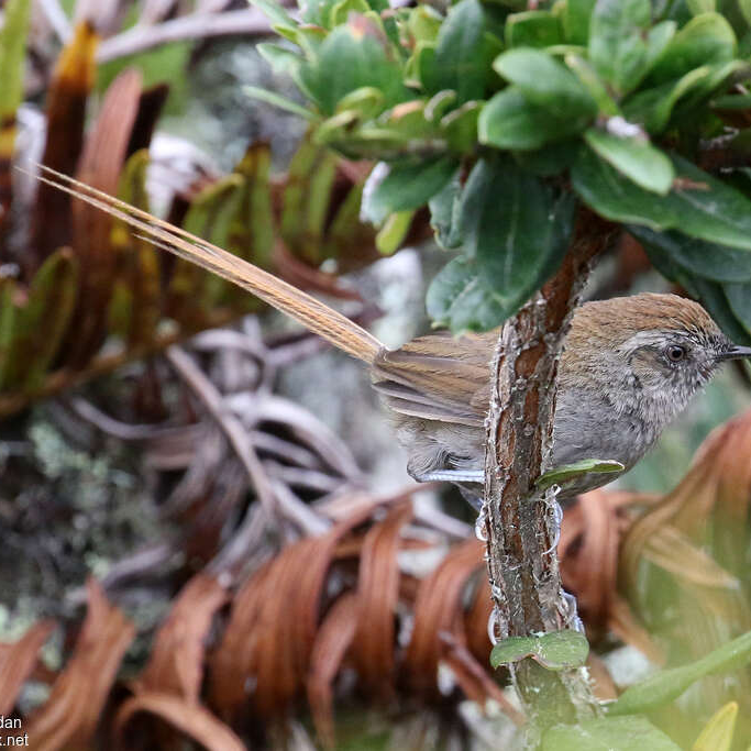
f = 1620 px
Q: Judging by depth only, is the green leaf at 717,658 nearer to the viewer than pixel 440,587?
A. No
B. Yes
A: B. Yes
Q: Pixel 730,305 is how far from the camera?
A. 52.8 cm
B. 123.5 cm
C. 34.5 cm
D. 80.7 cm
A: C. 34.5 cm
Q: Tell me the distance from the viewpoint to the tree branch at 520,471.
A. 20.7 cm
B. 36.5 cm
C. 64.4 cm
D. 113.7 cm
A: B. 36.5 cm
